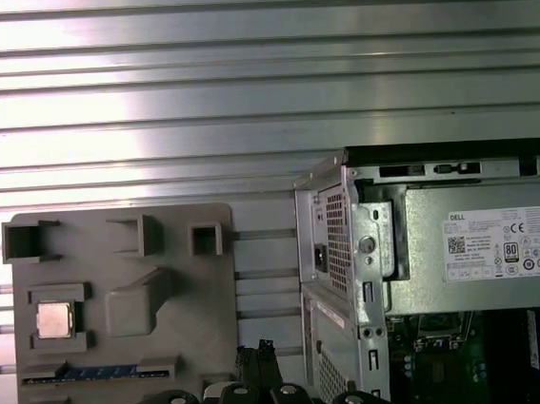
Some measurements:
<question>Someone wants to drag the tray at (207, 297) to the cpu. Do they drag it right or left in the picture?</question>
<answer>left</answer>
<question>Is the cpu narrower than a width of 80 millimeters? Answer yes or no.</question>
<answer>Yes</answer>
